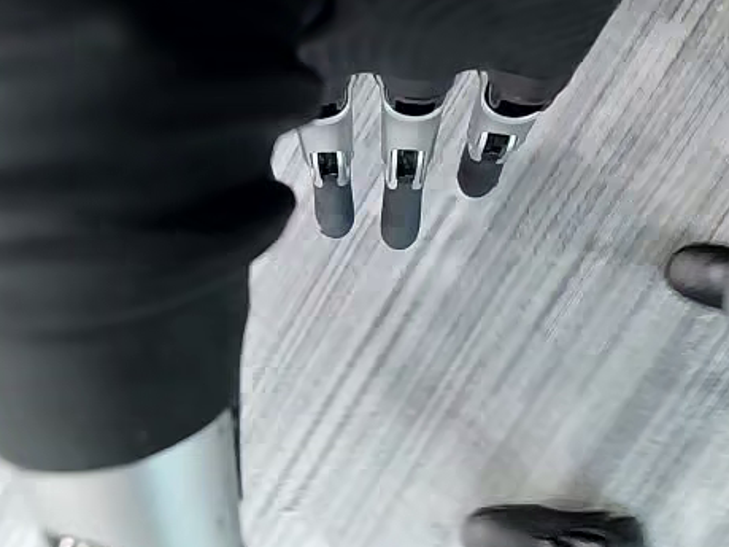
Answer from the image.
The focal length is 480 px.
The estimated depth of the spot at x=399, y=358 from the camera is 0.56 meters.
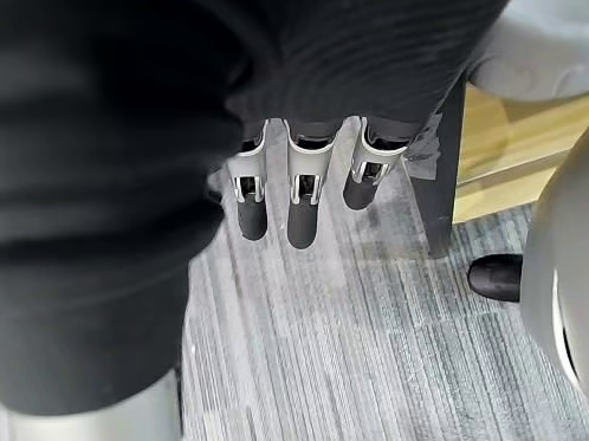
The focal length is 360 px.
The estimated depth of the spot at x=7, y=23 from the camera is 0.04 meters.
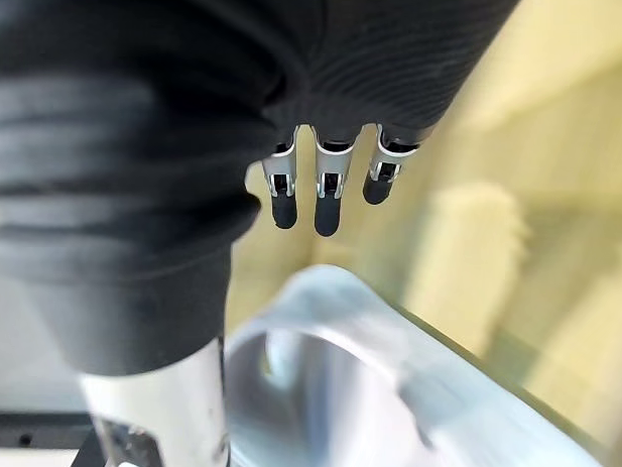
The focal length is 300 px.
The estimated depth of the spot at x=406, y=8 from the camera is 0.05 meters.
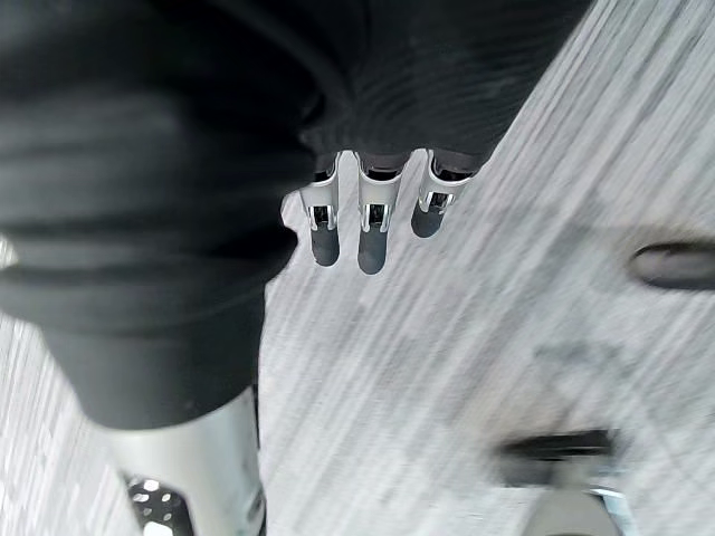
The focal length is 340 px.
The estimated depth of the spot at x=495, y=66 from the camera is 0.07 meters.
